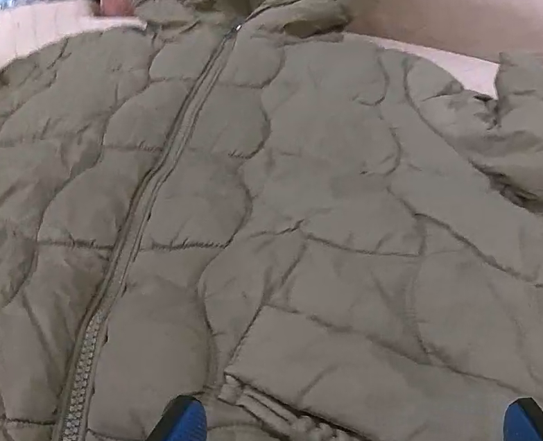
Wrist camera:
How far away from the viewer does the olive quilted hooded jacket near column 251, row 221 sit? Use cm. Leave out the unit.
22.4
